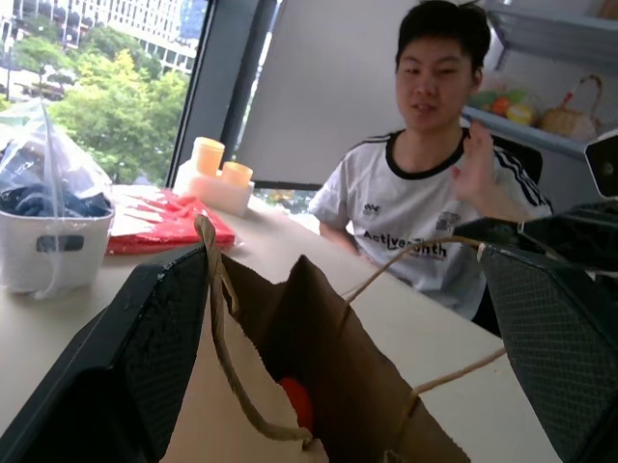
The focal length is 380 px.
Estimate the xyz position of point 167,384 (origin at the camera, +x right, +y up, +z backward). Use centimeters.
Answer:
(-2.6, -2.7, -7.1)

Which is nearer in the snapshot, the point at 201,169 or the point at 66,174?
the point at 66,174

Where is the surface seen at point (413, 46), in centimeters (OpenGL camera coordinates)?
(21.1, 37.3, -75.1)

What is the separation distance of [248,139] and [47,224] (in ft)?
2.604

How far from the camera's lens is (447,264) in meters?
0.839

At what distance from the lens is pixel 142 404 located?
6.3 cm

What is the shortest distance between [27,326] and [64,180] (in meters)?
0.143

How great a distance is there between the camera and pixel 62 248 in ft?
1.184

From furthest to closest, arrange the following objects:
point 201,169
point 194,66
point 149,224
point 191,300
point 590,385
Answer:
point 194,66 > point 201,169 > point 149,224 > point 191,300 > point 590,385

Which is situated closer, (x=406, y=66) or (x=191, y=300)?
(x=191, y=300)

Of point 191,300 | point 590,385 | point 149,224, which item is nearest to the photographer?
point 590,385

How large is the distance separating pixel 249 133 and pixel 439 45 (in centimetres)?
54.9

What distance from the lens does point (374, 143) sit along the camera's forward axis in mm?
940

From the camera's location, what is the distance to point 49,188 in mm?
360

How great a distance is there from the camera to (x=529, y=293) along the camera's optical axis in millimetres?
81

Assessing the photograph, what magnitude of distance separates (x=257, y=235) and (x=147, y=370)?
646 millimetres

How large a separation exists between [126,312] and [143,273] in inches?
0.46

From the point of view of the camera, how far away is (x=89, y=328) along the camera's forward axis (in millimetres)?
63

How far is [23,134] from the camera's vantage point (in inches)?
14.36

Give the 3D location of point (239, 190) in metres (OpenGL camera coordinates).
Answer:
(-0.127, 0.088, -0.741)

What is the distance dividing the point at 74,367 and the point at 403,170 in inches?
34.21

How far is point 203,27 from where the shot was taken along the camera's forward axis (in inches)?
40.01

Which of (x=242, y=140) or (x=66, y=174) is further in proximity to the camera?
(x=242, y=140)
